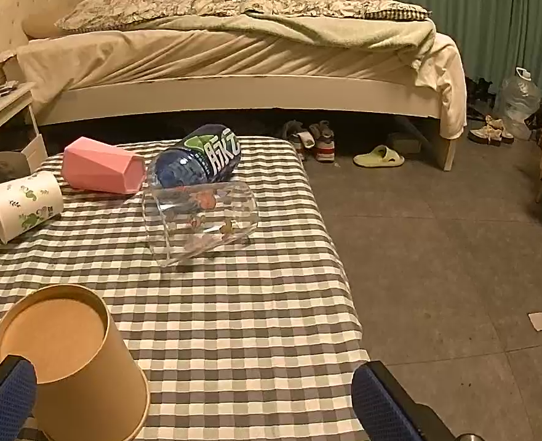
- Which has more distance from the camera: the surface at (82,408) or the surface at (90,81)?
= surface at (90,81)
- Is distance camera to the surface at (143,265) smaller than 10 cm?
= no
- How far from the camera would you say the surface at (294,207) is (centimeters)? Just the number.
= 42.8
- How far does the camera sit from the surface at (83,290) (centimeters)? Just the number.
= 20.2
